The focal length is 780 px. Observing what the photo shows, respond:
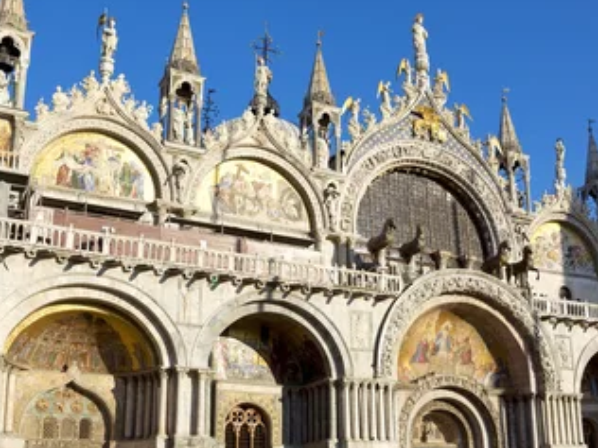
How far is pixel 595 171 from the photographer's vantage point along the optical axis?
33.9m

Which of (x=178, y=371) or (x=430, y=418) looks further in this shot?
(x=430, y=418)

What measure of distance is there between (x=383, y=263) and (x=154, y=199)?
7589 mm

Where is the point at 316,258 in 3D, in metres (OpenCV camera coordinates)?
(0.60, 1.13, 25.65)

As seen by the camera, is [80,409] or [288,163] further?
[288,163]

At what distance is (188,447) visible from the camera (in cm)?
1968

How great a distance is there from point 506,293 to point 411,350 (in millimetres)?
3835

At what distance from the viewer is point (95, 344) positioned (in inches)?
846

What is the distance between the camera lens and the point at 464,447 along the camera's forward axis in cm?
2612

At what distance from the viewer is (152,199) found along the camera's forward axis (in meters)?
24.0

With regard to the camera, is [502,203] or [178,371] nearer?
[178,371]

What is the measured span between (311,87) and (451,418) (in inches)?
512

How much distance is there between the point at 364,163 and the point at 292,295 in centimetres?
729

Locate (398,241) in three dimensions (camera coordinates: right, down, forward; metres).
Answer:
(3.59, 0.61, 27.96)

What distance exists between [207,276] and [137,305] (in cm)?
202

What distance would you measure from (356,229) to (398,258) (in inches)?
71.2

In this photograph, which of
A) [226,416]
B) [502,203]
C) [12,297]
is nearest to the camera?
[12,297]

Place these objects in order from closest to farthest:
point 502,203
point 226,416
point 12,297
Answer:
point 12,297 → point 226,416 → point 502,203

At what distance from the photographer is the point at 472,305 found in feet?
84.8

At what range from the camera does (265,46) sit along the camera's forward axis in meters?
31.5

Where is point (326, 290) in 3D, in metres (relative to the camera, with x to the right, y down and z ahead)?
(0.82, 1.96, 22.94)

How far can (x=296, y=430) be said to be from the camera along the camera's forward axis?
924 inches

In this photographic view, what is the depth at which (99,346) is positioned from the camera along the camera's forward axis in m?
21.5
